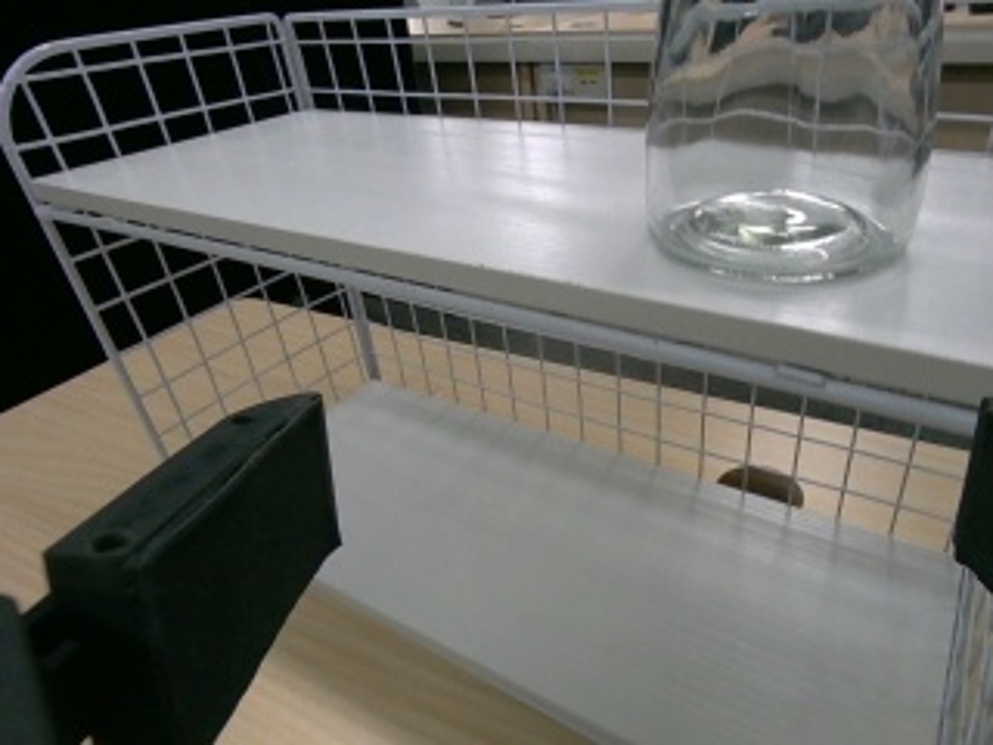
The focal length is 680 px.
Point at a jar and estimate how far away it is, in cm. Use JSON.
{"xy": [795, 82], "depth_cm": 13.6}
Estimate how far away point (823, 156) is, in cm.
14.0
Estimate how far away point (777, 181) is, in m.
0.143
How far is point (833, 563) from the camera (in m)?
0.325
